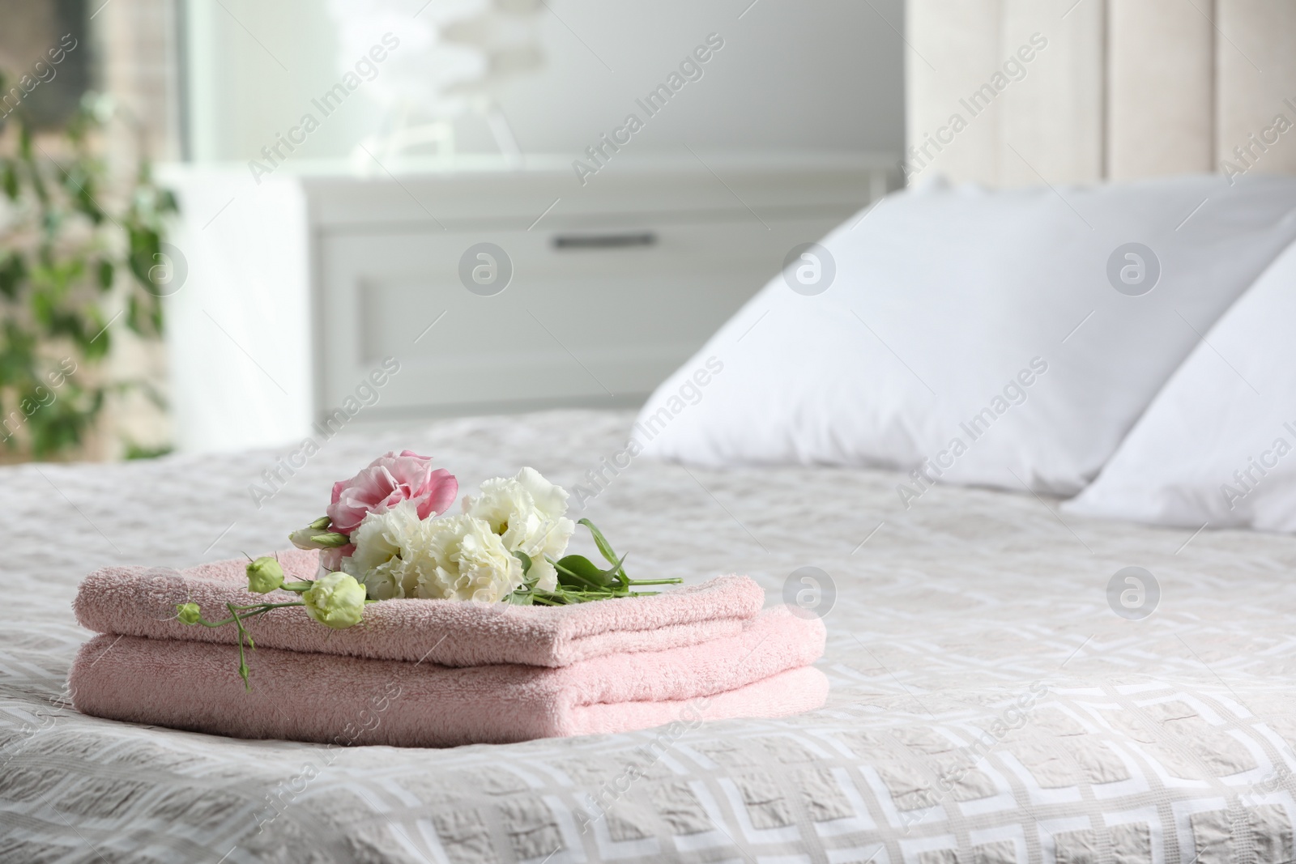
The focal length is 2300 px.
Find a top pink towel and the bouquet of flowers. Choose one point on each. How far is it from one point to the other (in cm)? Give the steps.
Top pink towel: at (416, 617), depth ~ 110.7 cm
Bouquet of flowers: at (433, 551), depth ~ 113.5 cm
Offset across the image ~ 3.1 cm
Depth offset = 113.5 - 110.7 = 2.8 cm
Straight-line distance = sqrt(offset across the image**2 + depth offset**2) = sqrt(3.1**2 + 2.8**2) = 4.2 cm
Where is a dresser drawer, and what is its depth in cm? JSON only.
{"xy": [539, 315], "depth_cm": 304.5}
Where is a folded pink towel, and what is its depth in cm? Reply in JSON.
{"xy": [453, 695], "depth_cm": 110.1}
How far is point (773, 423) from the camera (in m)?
2.025
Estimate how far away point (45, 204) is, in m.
3.240
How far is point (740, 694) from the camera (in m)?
1.167
